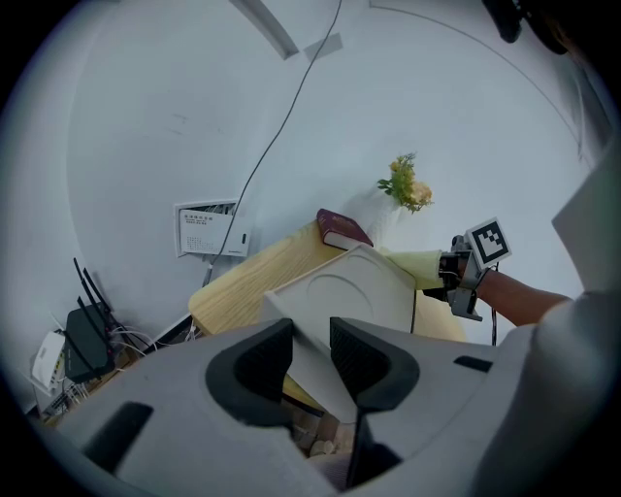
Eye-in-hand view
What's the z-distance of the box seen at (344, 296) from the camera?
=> 14.5 cm
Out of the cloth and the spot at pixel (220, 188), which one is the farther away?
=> the spot at pixel (220, 188)
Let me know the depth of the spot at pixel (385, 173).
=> 52.0 cm
